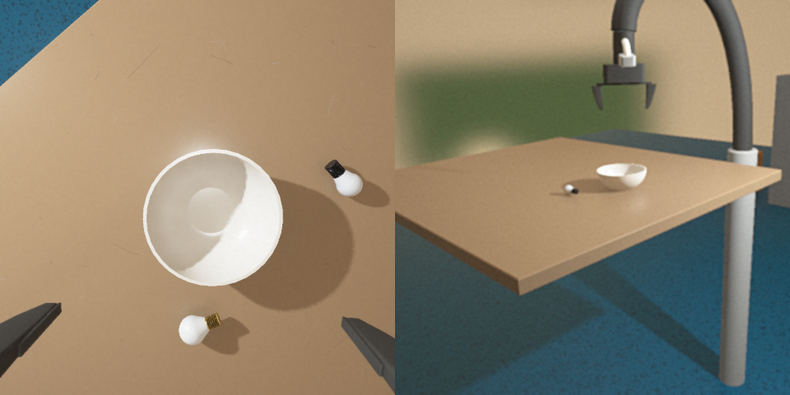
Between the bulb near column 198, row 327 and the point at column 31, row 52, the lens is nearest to the bulb near column 198, row 327.
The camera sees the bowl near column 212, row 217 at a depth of 11.9 inches.
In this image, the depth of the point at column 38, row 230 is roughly 12.2 inches.
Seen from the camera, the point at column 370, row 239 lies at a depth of 12.1 inches.
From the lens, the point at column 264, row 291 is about 12.5 inches away.
